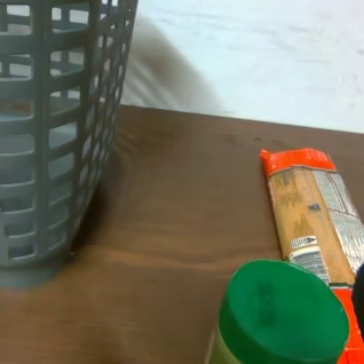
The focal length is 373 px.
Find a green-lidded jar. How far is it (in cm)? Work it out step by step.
Location: (285, 307)
Endpoints: (219, 311), (344, 311)
Size in pixels = 344 - 219 = 125 px
Actual size ~ 5.0 cm
Depth = focal length * actual size / size in pixels = 373 * 5.0 / 125 = 14.9 cm
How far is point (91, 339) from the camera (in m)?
0.263
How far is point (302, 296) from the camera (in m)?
0.151
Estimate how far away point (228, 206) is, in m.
0.413
